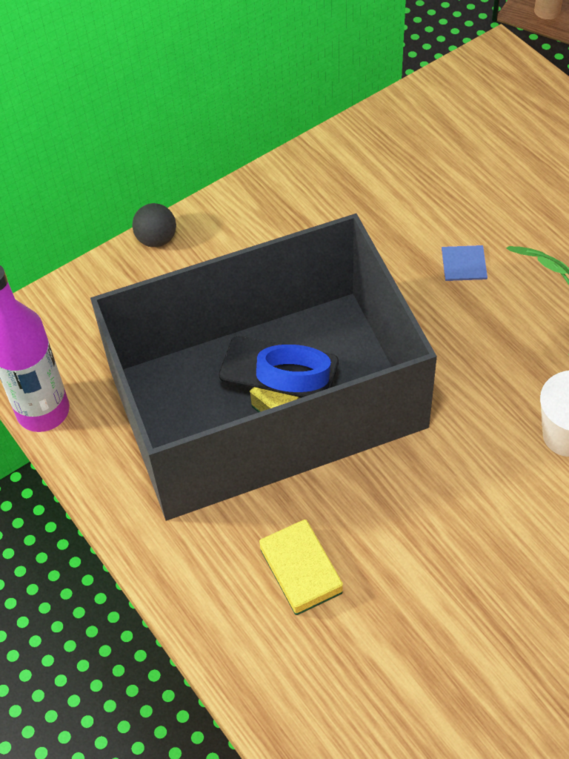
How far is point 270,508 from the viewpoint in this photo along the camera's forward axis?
1.62m

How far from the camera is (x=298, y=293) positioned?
1.77 m

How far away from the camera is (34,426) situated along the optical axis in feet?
5.56

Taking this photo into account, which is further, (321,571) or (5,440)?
(5,440)

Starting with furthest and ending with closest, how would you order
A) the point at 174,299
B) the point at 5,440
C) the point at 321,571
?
1. the point at 5,440
2. the point at 174,299
3. the point at 321,571

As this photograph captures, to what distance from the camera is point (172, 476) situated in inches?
60.55

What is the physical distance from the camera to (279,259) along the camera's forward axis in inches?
66.53

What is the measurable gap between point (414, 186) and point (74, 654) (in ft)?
3.76

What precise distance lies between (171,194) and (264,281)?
68.9cm

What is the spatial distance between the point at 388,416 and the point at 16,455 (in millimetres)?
1228

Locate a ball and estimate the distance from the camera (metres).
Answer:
(154, 224), 1.834 metres

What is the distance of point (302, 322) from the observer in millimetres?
1791

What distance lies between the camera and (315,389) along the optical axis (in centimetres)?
161.5

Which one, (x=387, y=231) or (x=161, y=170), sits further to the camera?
(x=161, y=170)

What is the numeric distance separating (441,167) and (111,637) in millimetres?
1134

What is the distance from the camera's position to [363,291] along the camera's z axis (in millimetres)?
1756

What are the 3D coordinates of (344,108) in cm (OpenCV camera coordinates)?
(12.1, -54.8, 248.9)

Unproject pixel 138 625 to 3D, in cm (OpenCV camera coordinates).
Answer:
(-28.9, 48.8, 243.8)
